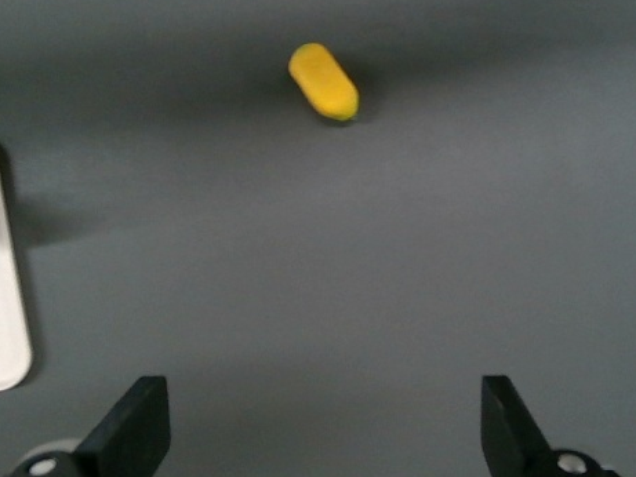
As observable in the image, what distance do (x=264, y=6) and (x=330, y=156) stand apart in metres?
0.175

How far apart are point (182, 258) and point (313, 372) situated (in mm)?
183

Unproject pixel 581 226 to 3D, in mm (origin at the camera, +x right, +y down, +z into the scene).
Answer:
(285, -12, 556)

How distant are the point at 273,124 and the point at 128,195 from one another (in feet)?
0.553

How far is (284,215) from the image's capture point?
0.564 m

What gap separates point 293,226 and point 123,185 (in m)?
0.183

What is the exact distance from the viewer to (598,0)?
0.543 m

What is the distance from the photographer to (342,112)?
51.9 centimetres

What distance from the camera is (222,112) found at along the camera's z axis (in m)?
0.560

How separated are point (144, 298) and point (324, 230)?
20.2 centimetres

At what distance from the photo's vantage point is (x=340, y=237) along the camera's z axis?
0.564 meters

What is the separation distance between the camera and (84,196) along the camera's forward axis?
0.570m

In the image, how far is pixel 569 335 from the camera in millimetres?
563

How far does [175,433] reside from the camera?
0.580 meters

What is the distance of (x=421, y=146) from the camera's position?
556 mm

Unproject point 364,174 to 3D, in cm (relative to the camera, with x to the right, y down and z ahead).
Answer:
(5.0, -6.8, 56.0)

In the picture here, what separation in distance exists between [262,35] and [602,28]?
36.9cm

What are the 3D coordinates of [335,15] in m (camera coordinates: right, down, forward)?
(0.019, -0.238, 0.552)
